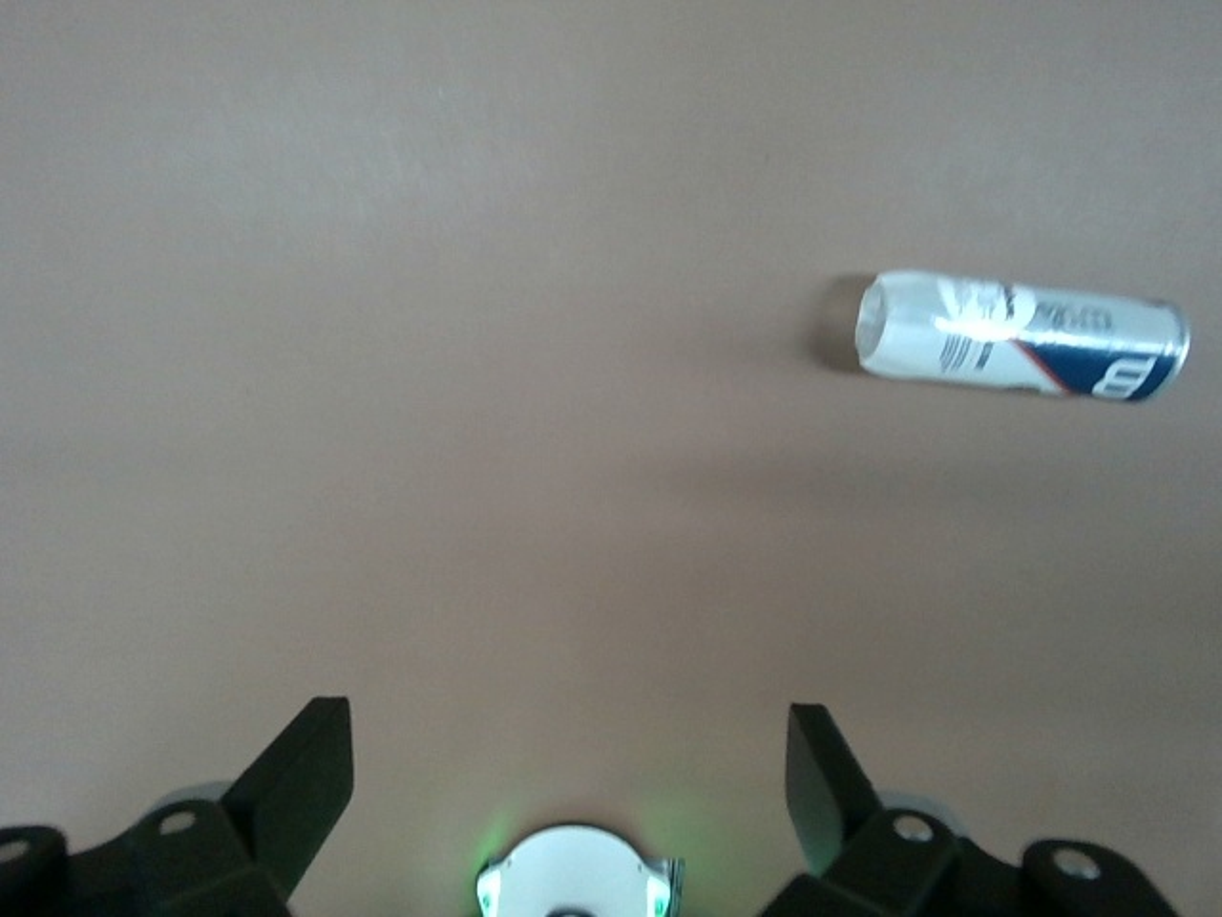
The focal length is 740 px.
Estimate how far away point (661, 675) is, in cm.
66.5
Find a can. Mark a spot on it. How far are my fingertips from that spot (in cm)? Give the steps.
Where the fingertips would meet: pixel (570, 746), depth ≈ 16.4 cm
Can: pixel (927, 325), depth ≈ 51.0 cm
Ahead = object depth − fingertip depth = 51.0 − 16.4 = 34.6 cm
Right of the fingertips ≈ 22.5 cm
Down from the fingertips ≈ -16.0 cm
Total distance = √(ahead² + right² + down²) = √(34.6² + 22.5² + (-16.0)²) = 44.3 cm
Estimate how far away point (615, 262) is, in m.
0.562
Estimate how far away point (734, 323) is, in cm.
57.6
